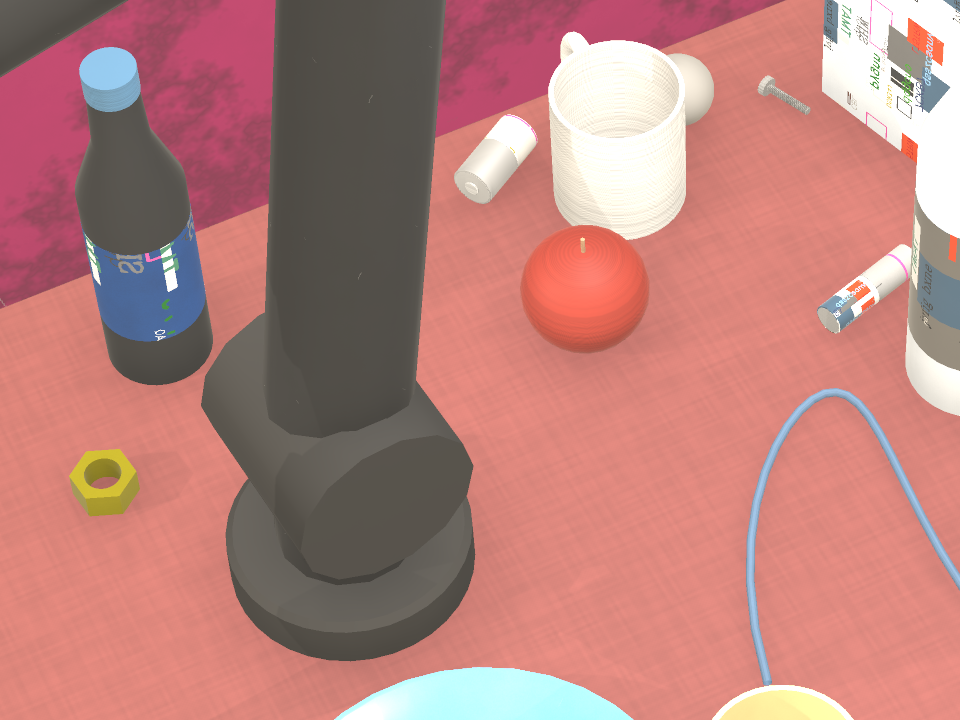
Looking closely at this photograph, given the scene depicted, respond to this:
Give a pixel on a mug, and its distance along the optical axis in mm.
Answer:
[617, 107], 2213 mm

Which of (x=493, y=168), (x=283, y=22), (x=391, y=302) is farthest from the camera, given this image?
(x=493, y=168)

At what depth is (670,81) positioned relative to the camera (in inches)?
85.38

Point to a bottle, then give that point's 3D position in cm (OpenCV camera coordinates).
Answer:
(139, 232), at (-18.2, -6.8, 204.1)

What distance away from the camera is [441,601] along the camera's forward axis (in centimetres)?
201.5

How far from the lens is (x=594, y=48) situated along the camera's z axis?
217.0 centimetres

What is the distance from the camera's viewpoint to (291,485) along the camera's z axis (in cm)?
192.2

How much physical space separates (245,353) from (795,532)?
323 millimetres

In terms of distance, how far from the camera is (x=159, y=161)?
6.657 feet

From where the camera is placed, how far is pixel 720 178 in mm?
2217

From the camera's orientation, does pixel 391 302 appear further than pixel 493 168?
No

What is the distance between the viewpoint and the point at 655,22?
2.520 meters

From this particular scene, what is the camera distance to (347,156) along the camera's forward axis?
176.7 centimetres

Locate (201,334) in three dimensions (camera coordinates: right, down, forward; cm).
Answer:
(-15.6, -1.4, 213.5)

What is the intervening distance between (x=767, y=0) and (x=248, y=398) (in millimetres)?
730

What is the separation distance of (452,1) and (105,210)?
0.448m

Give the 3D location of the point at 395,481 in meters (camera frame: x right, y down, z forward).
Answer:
(-0.043, 0.061, 1.930)

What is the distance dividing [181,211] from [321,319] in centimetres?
22.6

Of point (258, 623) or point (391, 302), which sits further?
point (258, 623)
